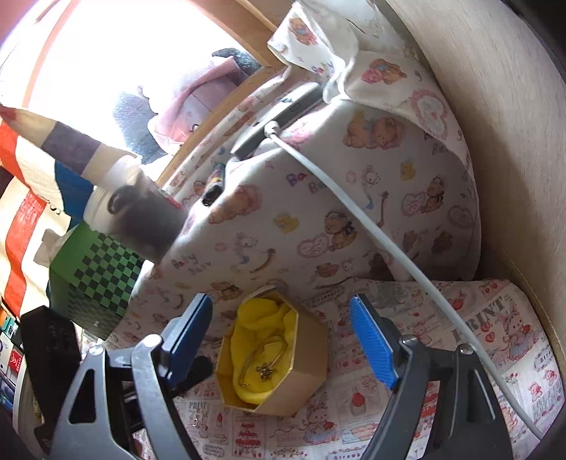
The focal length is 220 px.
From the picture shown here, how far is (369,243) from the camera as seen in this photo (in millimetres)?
189

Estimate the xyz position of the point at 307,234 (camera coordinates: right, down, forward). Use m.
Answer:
(0.021, -0.003, 0.174)

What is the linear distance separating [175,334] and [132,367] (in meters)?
0.03

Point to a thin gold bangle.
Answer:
[272, 341]

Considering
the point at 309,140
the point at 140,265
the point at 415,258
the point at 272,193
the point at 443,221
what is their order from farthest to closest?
the point at 140,265 > the point at 415,258 > the point at 443,221 > the point at 272,193 > the point at 309,140

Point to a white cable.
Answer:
[371,230]

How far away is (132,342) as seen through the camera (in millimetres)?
314

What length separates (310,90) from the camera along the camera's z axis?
14.0 centimetres

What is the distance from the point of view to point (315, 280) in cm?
21.8

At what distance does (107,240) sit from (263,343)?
280mm

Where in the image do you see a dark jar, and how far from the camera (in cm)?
(142, 226), 18.9 cm

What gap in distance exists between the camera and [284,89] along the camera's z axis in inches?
7.67

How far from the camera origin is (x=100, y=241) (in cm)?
24.7

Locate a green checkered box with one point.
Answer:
(96, 280)

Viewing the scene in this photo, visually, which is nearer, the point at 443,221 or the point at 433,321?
the point at 433,321

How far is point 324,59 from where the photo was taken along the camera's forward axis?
0.14 m

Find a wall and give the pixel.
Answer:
(513, 141)

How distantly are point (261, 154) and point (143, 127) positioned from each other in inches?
20.55

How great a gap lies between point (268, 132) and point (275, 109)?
0.04 meters

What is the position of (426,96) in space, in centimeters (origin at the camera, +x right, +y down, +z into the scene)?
(9.1, -8.9, 9.0)

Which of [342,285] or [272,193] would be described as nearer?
[272,193]

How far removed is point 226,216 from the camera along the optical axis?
15.9cm
